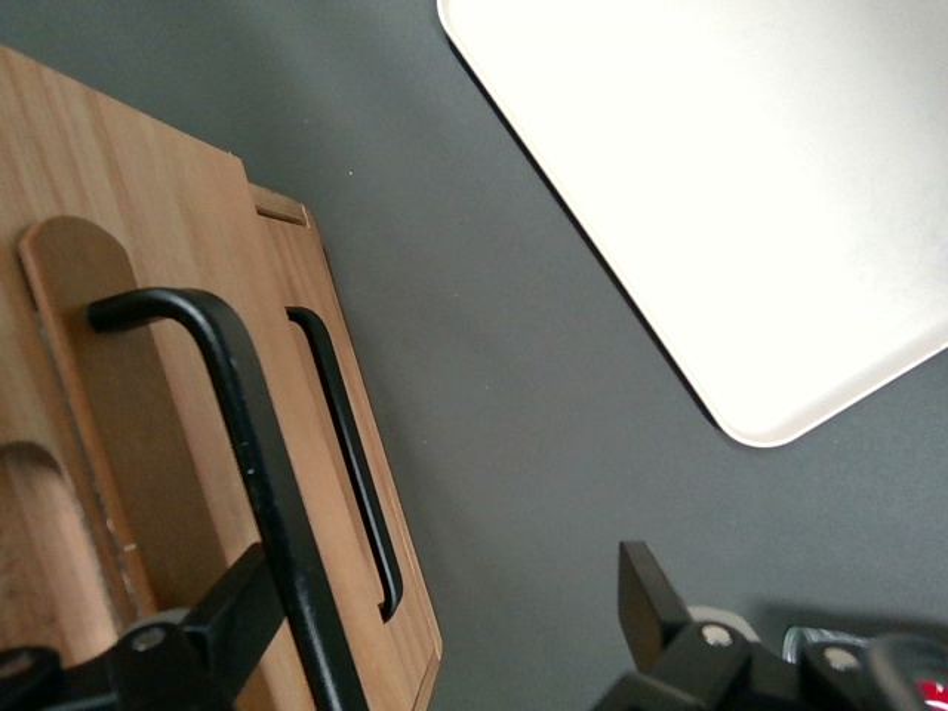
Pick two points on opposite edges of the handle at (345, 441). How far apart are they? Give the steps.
Actual size ≈ 16.1 cm
Edge pixels: (304, 308), (396, 606)
Size in the image = √((396 - 304)² + (606 - 308)²) = 312 px
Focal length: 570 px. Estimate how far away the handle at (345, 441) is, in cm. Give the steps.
Depth = focal length · actual size / size in the image = 570 · 16.1 / 312 = 29.4 cm
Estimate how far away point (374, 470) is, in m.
0.376
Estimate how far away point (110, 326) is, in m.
0.142
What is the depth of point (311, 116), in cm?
39.3
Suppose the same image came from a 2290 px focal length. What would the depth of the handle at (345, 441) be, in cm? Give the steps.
Depth = focal length · actual size / size in the image = 2290 · 16.1 / 312 = 118.2 cm
